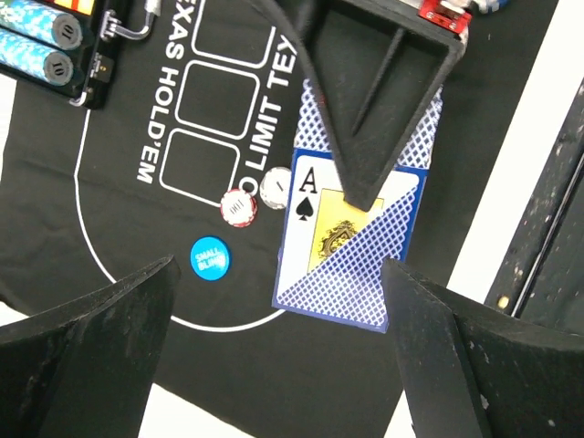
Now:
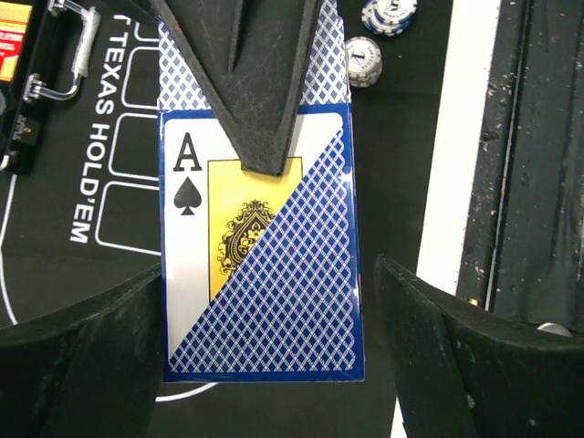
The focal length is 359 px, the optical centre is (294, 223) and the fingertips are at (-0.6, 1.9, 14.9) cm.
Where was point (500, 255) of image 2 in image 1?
[543, 262]
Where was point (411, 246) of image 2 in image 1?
[457, 238]
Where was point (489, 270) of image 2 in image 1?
[528, 274]
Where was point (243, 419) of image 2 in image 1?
[275, 359]
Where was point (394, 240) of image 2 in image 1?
[441, 230]
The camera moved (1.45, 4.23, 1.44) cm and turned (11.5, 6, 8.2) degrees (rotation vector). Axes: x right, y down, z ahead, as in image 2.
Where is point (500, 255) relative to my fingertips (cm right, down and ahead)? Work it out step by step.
Same point in image 1: (543, 262)
Lens distortion: small
Without the rotation = (543, 262) rotated by (-11.5, -6, -8.2) degrees = (506, 299)
Shift in y = 299 - 255 = 44 px
Pixels from centre = 299 - 223 = 76 px
Depth = (focal length * move down - pixels from centre * move ahead) / shift = (359 * 4.23 - 76 * 1.44) / 44 = (1518.57 - 109.44) / 44 = 1409.13 / 44 = 32.0 cm
Right of the camera ~ 18.6 cm
Down from the camera ~ 2.9 cm
Offset = (right, down, depth) - fingertips = (18.6, 2.9, 32.0) - (-0.6, 1.9, 14.9) = (19.2, 1.0, 17.1) cm
Between the fingers? no
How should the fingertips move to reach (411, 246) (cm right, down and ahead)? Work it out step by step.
Same point in image 1: (457, 238)
Lens distortion: small
Without the rotation = (457, 238) rotated by (-11.5, -6, -8.2) degrees = (422, 289)
Shift in y = 289 - 246 = 43 px
Pixels from centre = 289 - 223 = 66 px
Depth = (focal length * move down - pixels from centre * move ahead) / shift = (359 * 4.23 - 66 * 1.44) / 43 = (1518.57 - 95.04) / 43 = 1423.53 / 43 = 33.1 cm
Right of the camera ~ 10.9 cm
Down from the camera ~ 2.2 cm
Offset = (right, down, depth) - fingertips = (10.9, 2.2, 33.1) - (-0.6, 1.9, 14.9) = (11.5, 0.3, 18.2) cm
Between the fingers? no
